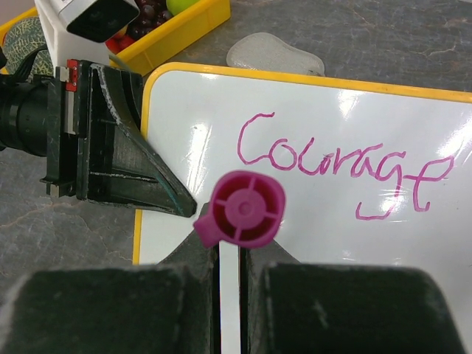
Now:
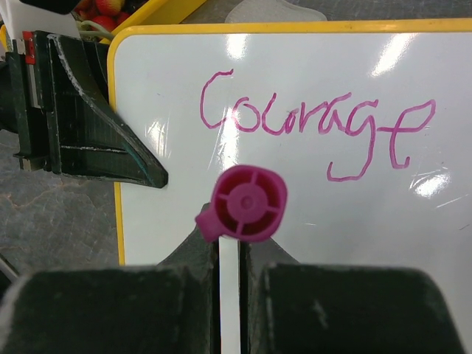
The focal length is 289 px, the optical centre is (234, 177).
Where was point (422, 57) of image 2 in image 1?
[444, 120]
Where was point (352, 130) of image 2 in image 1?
[381, 175]
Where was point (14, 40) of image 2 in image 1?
[57, 68]
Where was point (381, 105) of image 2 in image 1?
[408, 156]
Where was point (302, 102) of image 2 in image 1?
[338, 148]
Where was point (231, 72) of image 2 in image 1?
[272, 115]
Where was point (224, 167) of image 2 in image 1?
hidden
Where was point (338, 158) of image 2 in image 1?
[367, 199]
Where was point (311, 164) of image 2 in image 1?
[342, 203]
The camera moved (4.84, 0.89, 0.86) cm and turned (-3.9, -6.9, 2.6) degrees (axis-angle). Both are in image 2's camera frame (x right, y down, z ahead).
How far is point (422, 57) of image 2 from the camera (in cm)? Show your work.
Match in image 1: (444, 120)
Lens distortion: small
Corrected for the turn = (444, 120) rotated by (3.9, 6.9, -2.6) degrees = (504, 80)
Disparity in x = 504 - 422 = 82 px
Pixels from centre = 504 - 234 = 270 px
Depth = (focal length * move right - pixels from centre * move ahead) / disparity = (289 * 4.84 - 270 * 0.86) / 82 = (1398.76 - 232.2) / 82 = 1166.56 / 82 = 14.2 cm
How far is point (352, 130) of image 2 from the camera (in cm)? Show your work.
Match in image 1: (381, 175)
Lens distortion: small
Corrected for the turn = (381, 175) rotated by (3.9, 6.9, -2.6) degrees = (428, 146)
Disparity in x = 428 - 352 = 76 px
Pixels from centre = 428 - 234 = 194 px
Depth = (focal length * move right - pixels from centre * move ahead) / disparity = (289 * 4.84 - 194 * 0.86) / 76 = (1398.76 - 166.84) / 76 = 1231.92 / 76 = 16.2 cm
